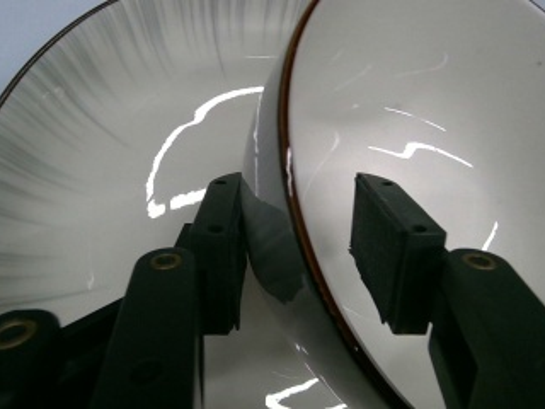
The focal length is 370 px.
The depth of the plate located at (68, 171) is 10.1 cm.
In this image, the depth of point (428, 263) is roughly 6.6 cm.
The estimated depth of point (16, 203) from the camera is 8.8 cm.
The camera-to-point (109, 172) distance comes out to 10.9 cm.
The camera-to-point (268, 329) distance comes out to 11.5 cm.
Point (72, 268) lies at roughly 9.6 cm from the camera.
